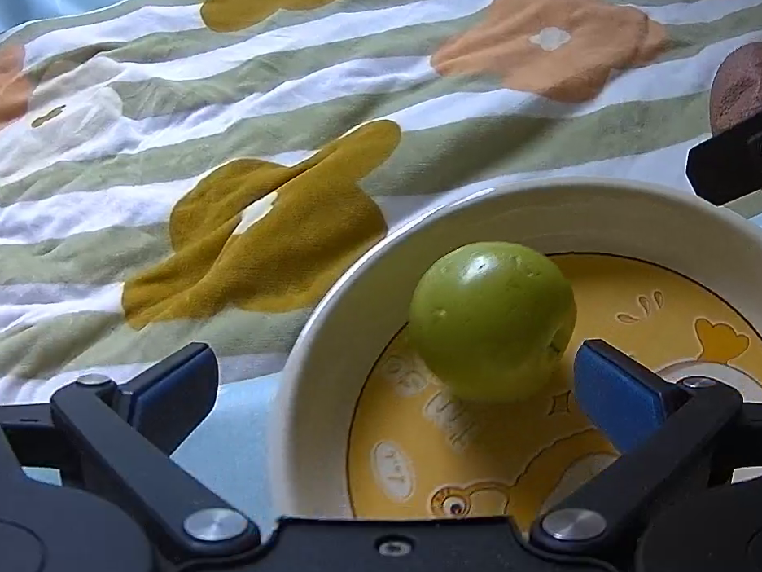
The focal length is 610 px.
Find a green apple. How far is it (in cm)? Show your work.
Pixel: (492, 314)
Edges: (453, 393), (526, 247)
Size in pixels = sqrt((526 - 453)^2 + (393 - 247)^2) = 163 px
Real size ≈ 5.4 cm
Distance = focal length * real size / size in pixels = 610 * 5.4 / 163 = 20.2 cm
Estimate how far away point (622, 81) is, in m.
0.629
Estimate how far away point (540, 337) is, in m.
0.186
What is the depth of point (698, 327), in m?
0.209
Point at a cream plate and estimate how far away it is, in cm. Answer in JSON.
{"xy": [673, 278], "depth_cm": 22.5}
